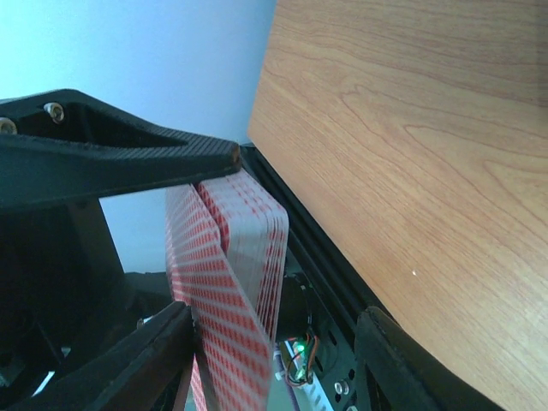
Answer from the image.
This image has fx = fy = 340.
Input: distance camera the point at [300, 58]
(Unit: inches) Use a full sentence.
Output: The distance from the camera to the point at [300, 58] is 14.4 in.
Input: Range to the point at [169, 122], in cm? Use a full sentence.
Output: The point at [169, 122] appears at a camera distance of 49.7 cm.
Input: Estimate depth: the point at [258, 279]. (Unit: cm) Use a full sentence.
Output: The z-distance from the camera to the point at [258, 279] is 7.4 cm.
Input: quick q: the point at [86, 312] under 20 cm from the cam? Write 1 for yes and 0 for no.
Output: 1
